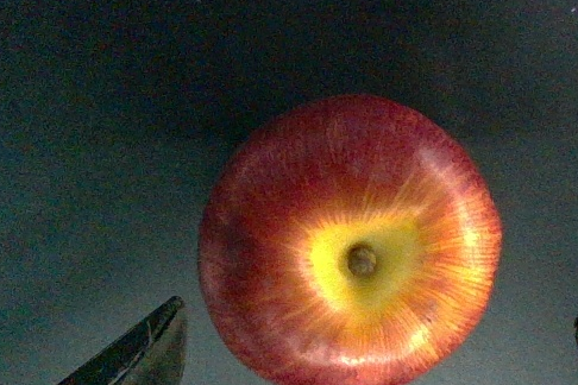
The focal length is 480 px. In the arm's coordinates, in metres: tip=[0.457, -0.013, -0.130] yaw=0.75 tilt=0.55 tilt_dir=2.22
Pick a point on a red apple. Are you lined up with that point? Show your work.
Red apple: at (351, 247)
Going straight down, the gripper lands at: (380, 317)
Offset right in the picture: about -0.007 m
Offset up in the picture: about 0.015 m
Picture right, in the arm's axes = (cos(yaw), sin(yaw)) = (cos(0.75), sin(0.75)) = (0.732, 0.682)
Picture up, in the arm's axes = (-sin(yaw), cos(yaw)) = (-0.682, 0.732)
Move = offset right * picture right + offset up * picture up = -0.007 * (0.732, 0.682) + 0.015 * (-0.682, 0.732) = (-0.015, 0.006) m
New position = tip + move = (0.457, -0.013) + (-0.015, 0.006) = (0.442, -0.007) m
Distance to move = sqrt((-0.015)^2 + 0.006^2) = 0.016 m
Lined up (within 0.02 m)? 0.016 < 0.02, so yes
